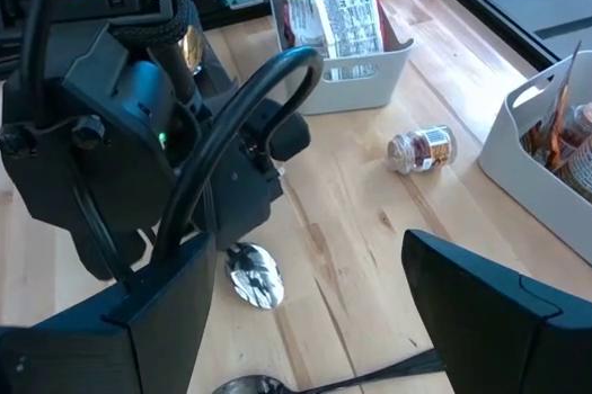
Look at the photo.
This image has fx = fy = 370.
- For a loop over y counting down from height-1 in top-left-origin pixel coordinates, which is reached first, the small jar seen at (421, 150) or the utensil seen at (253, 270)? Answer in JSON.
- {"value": "the utensil"}
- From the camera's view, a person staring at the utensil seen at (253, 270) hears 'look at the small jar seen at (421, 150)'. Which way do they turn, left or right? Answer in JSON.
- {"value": "right"}
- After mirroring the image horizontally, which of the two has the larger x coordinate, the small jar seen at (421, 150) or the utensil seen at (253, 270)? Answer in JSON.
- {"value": "the utensil"}
